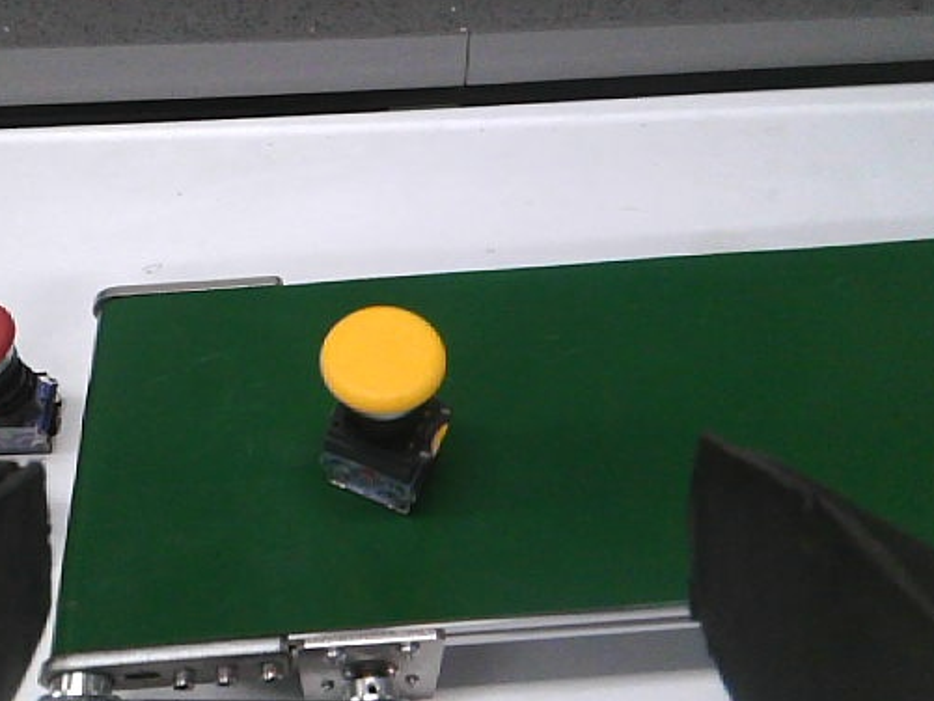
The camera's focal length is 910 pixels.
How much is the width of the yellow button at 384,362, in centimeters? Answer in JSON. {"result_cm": 3.8}
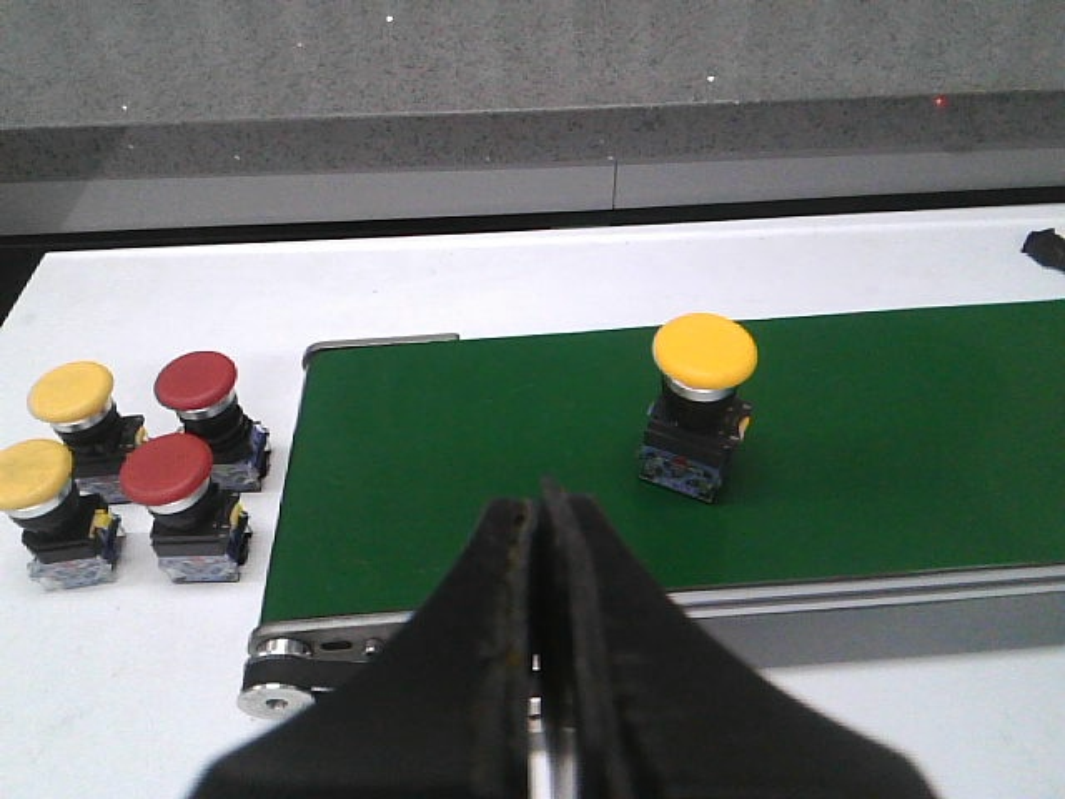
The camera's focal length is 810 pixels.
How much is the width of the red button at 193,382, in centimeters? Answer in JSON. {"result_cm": 3.7}
